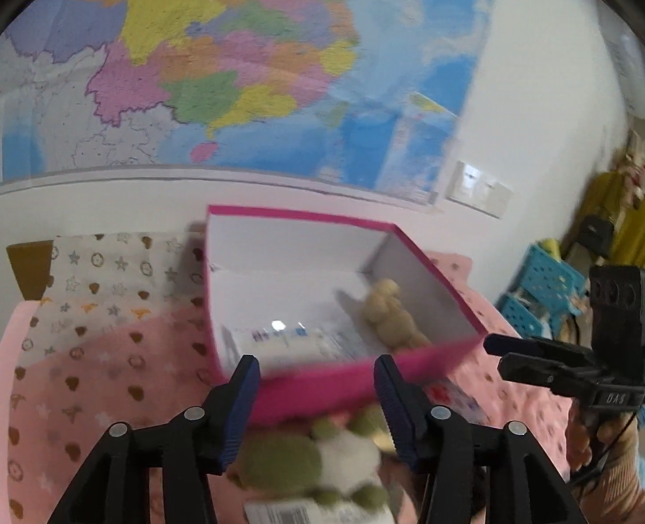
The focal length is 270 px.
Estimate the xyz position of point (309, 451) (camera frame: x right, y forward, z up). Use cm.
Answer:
(-0.8, 15.5, -13.0)

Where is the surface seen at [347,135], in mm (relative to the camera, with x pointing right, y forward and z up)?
(35, 360, 181)

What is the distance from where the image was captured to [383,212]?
1.532ft

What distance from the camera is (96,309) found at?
0.247 meters

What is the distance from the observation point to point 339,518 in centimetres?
14.2

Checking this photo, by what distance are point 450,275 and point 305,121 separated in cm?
45.3

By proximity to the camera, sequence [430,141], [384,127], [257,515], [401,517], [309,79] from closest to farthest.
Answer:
[257,515]
[401,517]
[309,79]
[384,127]
[430,141]

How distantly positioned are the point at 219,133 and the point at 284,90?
0.317 feet

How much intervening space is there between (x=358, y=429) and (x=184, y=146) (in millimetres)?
356

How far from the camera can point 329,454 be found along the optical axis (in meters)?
0.160

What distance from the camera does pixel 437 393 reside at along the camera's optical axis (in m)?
0.251

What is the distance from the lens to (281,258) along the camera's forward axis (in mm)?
390

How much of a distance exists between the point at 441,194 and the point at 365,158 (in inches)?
7.63

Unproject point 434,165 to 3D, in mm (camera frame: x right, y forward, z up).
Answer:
(201, 442, 178)

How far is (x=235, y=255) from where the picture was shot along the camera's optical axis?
36.0 cm

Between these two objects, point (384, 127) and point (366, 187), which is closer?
point (384, 127)

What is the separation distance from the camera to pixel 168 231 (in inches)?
13.08

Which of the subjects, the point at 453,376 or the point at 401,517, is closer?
the point at 401,517

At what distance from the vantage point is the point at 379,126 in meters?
0.366

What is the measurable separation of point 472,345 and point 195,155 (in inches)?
15.61

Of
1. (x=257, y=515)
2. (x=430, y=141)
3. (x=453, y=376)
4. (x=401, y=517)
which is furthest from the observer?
(x=430, y=141)

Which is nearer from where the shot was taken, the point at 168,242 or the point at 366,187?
the point at 168,242

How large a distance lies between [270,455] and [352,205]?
1.231 ft
